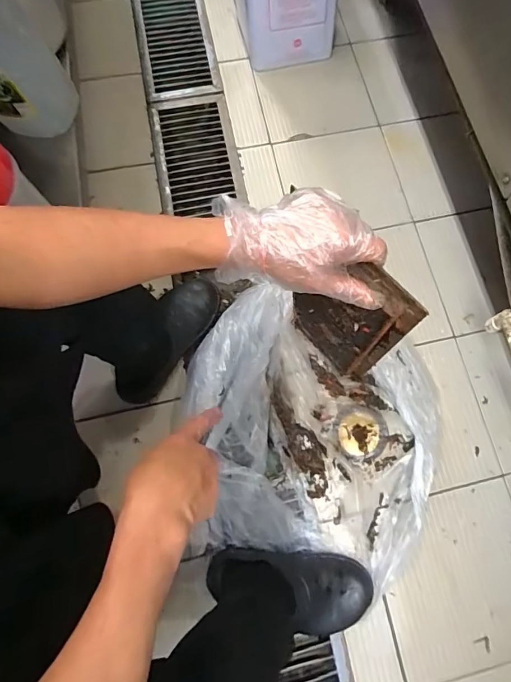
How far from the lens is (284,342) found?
2.862 ft

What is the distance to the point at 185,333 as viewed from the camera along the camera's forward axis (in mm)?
870

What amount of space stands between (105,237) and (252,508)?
58.2cm

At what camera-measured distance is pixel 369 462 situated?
841mm

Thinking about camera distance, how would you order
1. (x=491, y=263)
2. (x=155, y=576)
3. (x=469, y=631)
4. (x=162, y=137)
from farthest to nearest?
(x=162, y=137)
(x=491, y=263)
(x=469, y=631)
(x=155, y=576)

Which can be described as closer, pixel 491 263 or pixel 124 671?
pixel 124 671

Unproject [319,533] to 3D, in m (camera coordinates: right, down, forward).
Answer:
(0.132, 0.373, 0.817)

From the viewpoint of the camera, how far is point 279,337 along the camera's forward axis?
0.878m

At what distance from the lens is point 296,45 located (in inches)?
41.60

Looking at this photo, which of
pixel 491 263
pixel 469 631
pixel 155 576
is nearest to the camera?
pixel 155 576

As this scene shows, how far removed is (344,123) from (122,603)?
4.109 feet

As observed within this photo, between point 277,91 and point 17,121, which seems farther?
point 277,91

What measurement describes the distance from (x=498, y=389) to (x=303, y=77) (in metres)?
1.008

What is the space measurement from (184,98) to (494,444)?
115.5 cm

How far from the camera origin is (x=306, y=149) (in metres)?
1.056

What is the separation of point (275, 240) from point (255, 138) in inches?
37.48

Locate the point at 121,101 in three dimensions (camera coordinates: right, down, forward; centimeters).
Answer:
(-36.6, -67.7, 115.4)

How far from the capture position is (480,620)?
763 mm

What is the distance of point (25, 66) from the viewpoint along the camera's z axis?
2.403 ft

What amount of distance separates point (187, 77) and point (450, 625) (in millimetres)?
1478

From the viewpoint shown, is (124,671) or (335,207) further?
(335,207)

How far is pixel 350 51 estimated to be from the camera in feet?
3.722

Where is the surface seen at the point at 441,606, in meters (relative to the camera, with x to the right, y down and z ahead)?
(0.357, 0.498, 0.771)
